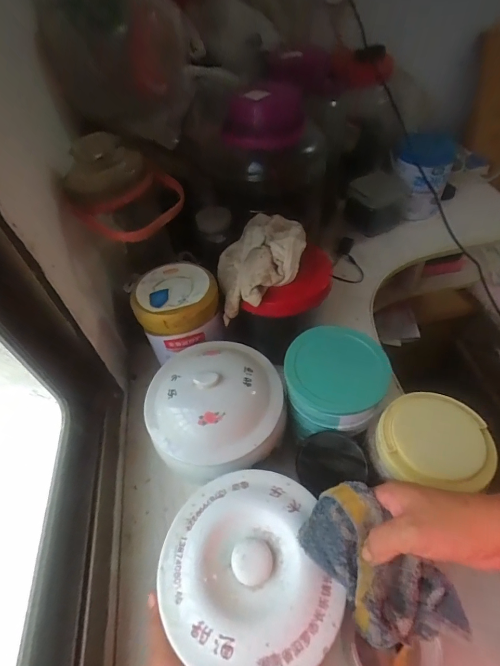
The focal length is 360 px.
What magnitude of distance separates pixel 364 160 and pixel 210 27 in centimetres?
41.7

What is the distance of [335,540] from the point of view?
1.047ft

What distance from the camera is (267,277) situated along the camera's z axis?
1.688 ft

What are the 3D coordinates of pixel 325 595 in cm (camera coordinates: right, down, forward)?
(6.7, 23.4, 31.8)

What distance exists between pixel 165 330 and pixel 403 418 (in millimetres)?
327

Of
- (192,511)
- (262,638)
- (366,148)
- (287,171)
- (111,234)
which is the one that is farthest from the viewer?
(366,148)

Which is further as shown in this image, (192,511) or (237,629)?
(192,511)

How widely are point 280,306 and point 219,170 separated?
0.283m

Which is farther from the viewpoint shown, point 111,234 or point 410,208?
point 410,208

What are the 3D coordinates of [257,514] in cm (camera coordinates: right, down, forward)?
(0.8, 18.5, 36.3)

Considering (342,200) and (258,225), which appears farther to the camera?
(342,200)

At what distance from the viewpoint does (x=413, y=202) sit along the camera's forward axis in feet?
2.698

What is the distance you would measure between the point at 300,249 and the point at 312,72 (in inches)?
17.59

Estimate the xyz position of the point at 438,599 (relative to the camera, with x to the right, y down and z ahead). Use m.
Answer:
(0.150, 0.212, 0.283)

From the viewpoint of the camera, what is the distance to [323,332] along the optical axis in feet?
1.572

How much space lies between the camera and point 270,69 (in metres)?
0.688

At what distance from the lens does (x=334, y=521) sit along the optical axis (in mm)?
327

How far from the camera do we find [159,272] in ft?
1.795

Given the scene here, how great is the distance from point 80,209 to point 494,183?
3.479ft

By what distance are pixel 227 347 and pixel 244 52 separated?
589mm

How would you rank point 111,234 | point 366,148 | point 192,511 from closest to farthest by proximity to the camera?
point 192,511 → point 111,234 → point 366,148

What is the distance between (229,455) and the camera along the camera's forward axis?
410 mm

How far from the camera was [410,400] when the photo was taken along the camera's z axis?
41.0 centimetres
